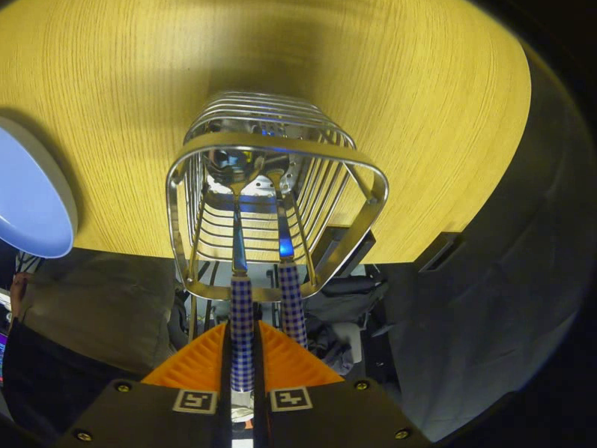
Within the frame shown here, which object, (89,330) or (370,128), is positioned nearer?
(370,128)

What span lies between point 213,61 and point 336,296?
0.975 meters

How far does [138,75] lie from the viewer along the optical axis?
0.115 m

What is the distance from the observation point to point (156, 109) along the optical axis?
14.1 cm

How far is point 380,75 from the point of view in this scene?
0.149 meters

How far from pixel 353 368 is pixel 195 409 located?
121.8 centimetres

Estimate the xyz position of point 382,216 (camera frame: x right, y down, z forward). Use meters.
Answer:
(0.100, -0.011, 0.280)

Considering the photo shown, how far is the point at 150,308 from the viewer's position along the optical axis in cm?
36.9

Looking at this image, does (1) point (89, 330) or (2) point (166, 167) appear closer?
(2) point (166, 167)

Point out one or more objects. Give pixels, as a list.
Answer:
- fork (291, 300)
- plate (10, 186)
- wire cutlery holder (276, 195)
- spoon (240, 323)

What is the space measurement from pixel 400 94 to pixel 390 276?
38.83 inches

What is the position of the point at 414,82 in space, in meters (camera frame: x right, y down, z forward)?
(0.106, -0.132, 0.154)

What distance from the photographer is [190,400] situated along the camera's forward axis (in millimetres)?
54

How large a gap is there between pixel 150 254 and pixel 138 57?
260 mm

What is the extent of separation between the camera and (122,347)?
0.260 meters

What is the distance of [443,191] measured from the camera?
263mm

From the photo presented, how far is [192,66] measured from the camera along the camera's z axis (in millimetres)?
123

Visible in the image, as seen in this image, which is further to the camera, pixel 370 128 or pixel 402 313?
pixel 402 313
